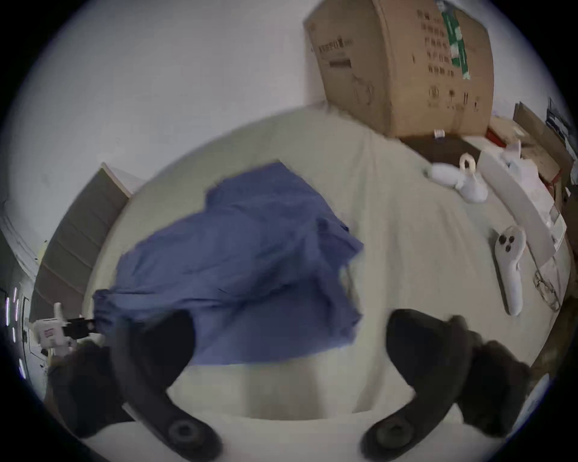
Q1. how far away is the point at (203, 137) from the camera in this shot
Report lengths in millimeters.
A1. 799

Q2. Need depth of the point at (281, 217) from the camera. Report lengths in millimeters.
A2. 268

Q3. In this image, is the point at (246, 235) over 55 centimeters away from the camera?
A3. No.

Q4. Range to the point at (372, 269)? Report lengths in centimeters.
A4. 18.7

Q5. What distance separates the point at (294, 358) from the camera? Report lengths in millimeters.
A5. 150

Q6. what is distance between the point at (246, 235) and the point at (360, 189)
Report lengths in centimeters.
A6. 20.4

